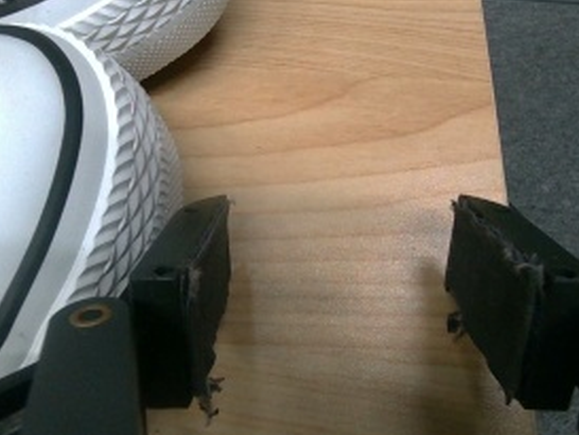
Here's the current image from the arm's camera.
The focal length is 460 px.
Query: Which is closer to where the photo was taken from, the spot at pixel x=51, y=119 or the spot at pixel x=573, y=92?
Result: The spot at pixel x=51, y=119
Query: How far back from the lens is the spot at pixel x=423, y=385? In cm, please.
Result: Approximately 9.8 cm
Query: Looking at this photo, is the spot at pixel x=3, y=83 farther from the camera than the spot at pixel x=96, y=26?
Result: No
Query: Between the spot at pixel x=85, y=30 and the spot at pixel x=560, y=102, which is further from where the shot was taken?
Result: The spot at pixel x=560, y=102
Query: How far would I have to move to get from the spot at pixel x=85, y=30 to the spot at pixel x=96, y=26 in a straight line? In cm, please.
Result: Approximately 0.3 cm
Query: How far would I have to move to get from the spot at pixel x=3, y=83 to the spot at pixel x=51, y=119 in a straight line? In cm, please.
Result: Approximately 1.1 cm
